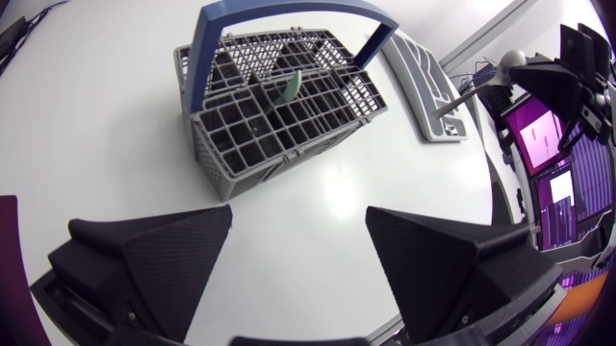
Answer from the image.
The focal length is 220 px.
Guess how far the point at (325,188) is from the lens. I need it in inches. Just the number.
12.7
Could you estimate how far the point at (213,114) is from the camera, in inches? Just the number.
6.6
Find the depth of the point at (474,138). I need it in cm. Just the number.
67.7
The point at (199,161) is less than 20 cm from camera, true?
No
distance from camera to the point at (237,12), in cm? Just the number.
9.5
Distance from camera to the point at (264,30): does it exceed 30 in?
No
